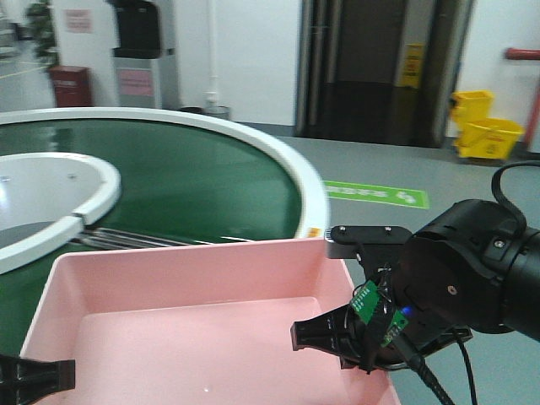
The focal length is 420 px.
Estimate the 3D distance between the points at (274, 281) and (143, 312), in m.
0.17
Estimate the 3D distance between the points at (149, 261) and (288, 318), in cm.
18.9
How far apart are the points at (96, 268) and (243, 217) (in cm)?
58.7
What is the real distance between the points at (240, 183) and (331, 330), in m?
0.90
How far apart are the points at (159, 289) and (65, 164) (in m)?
1.01
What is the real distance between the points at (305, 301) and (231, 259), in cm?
12.6
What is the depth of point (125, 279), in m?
0.49
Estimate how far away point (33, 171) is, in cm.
131.6
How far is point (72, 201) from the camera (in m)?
1.40
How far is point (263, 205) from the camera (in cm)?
111.4
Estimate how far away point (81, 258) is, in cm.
46.7
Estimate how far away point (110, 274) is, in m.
0.49
